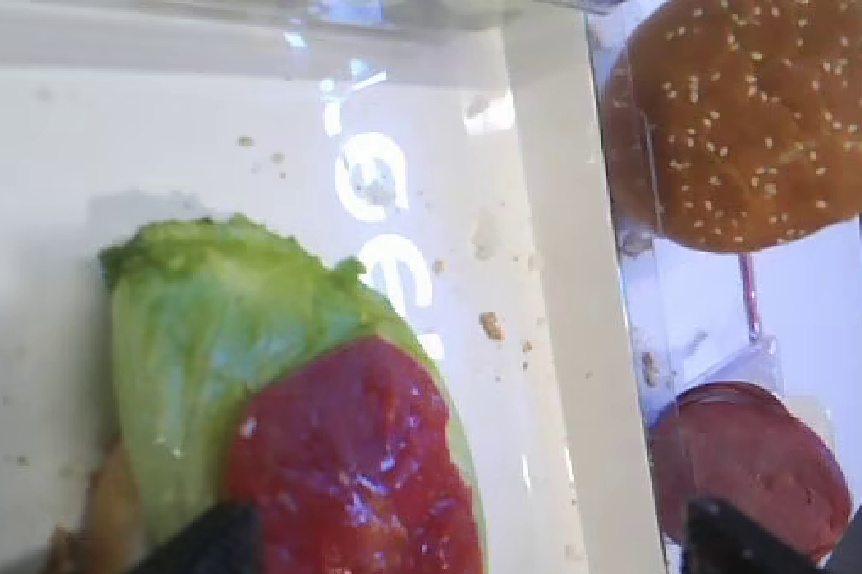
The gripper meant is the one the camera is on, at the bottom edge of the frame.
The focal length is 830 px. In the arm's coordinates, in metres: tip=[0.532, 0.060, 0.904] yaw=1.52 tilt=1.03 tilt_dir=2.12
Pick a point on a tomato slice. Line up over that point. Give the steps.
Tomato slice: at (341, 458)
Spot straight below the gripper: (323, 549)
Error right in the picture ≈ 0.005 m
Error up in the picture ≈ 0.015 m
Picture right, in the arm's axes = (cos(yaw), sin(yaw)) = (cos(1.52), sin(1.52)) = (0.051, 0.999)
Picture up, in the arm's axes = (-sin(yaw), cos(yaw)) = (-0.999, 0.051)
Move = error right · picture right + error up · picture up = 0.005 · (0.051, 0.999) + 0.015 · (-0.999, 0.051) = (-0.015, 0.006) m
New position = tip + move = (0.532, 0.060) + (-0.015, 0.006) = (0.517, 0.066) m
Length of the move = √((-0.015)² + 0.006²) = 0.016 m
Lined up to begin with (within 0.02 m)? 0.016 < 0.02, so yes
